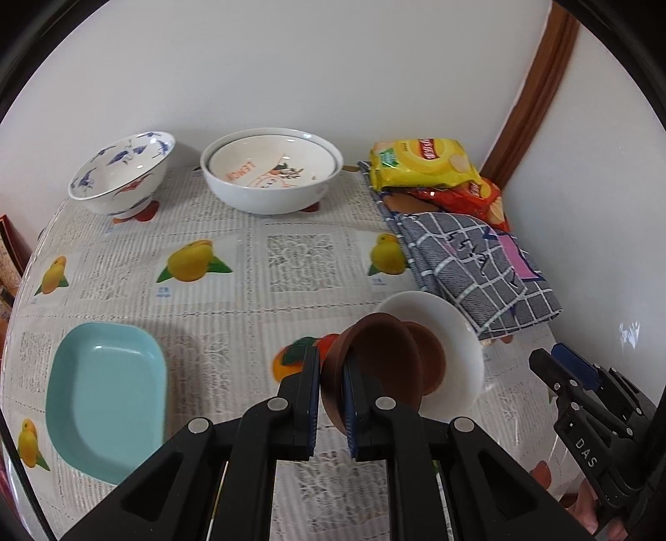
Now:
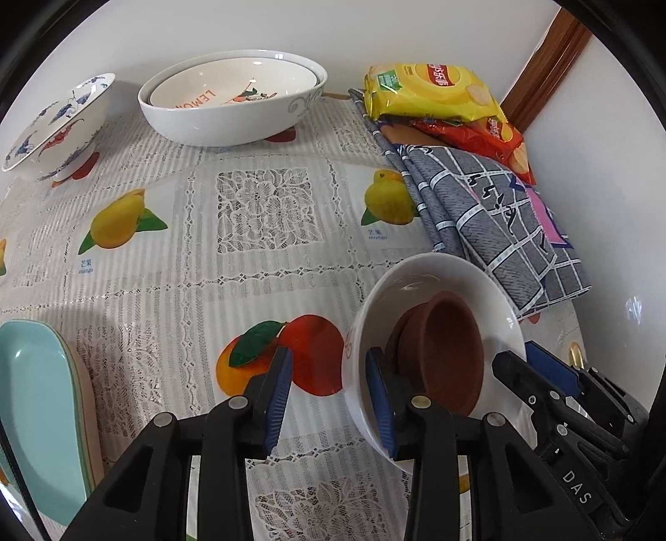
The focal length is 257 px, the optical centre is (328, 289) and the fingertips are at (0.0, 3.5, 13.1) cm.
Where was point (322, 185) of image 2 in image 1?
[340, 247]
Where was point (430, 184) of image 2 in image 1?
[416, 244]
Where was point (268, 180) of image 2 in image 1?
[303, 243]
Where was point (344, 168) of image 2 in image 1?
[355, 234]
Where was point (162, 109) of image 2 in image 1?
[222, 181]
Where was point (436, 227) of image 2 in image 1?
[420, 275]
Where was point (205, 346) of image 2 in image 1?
[265, 351]
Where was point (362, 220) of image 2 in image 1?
[368, 272]
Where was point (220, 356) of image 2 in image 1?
[275, 358]
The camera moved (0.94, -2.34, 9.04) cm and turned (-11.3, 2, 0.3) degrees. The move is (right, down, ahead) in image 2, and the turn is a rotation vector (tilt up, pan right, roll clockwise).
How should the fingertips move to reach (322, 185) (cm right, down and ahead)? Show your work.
In image 1: (340, 247)
Lens distortion: small
Without the rotation = (340, 247) rotated by (11.3, -2, -0.3) degrees = (331, 193)
Disparity in x = 331 - 322 = 9 px, too small to triangulate
Estimated depth ~ 21.3 cm
Right of the camera ~ -0.6 cm
Down from the camera ~ -9.2 cm
Offset = (right, down, depth) - fingertips = (-0.6, -9.2, 21.3) - (0.0, 3.5, 13.1) = (-0.6, -12.7, 8.2) cm
Would the fingertips close on that exact spot? no
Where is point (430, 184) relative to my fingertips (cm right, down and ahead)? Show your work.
In image 1: (416, 244)
Lens distortion: too large to triangulate
Estimated depth ~ 19.9 cm
Right of the camera ~ 8.9 cm
Down from the camera ~ -9.2 cm
Offset = (right, down, depth) - fingertips = (8.9, -9.2, 19.9) - (0.0, 3.5, 13.1) = (8.9, -12.7, 6.8) cm
Would the fingertips close on that exact spot? no
